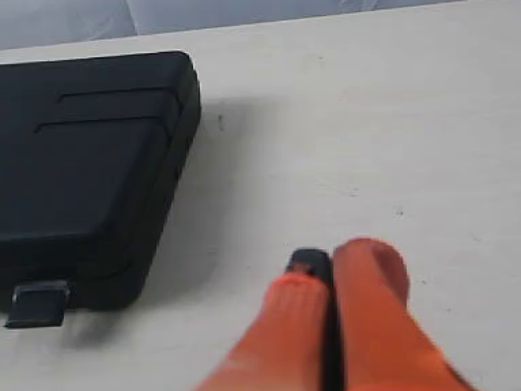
In the approach direction, what's the distance between the fingertips and the case @ (38, 172)?
0.252 meters
Is the gripper more to the left than the case @ (38, 172) is? (yes/no)
no
